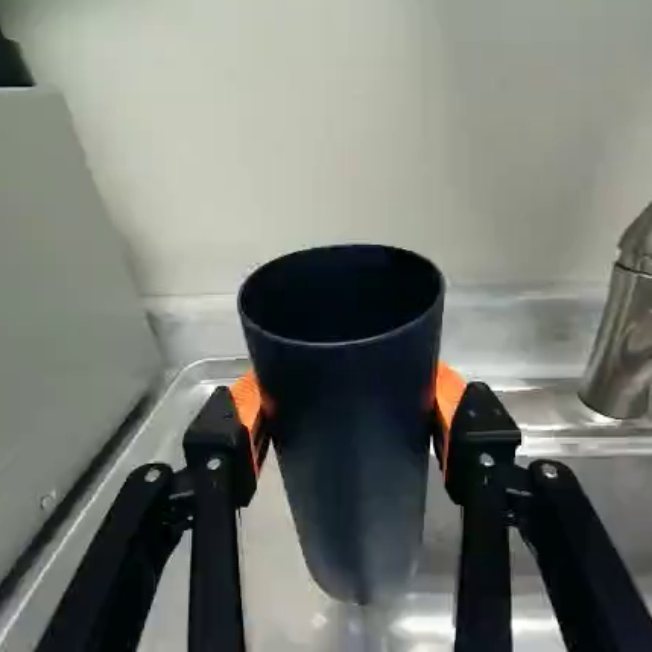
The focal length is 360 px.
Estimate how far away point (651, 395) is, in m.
0.368
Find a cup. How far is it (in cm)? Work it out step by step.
Position in the image: (341, 321)
Edge pixels: (341, 246), (341, 599)
Span in pixels = 599 − 246 = 353 px
Physical span ≈ 16.4 cm
Distance from the camera = focal length × physical span / span in pixels = 360 × 16.4 / 353 = 16.7 cm
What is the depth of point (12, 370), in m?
0.249
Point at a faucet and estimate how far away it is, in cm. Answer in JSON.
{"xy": [648, 336], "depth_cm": 28.8}
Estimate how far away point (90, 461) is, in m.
0.316
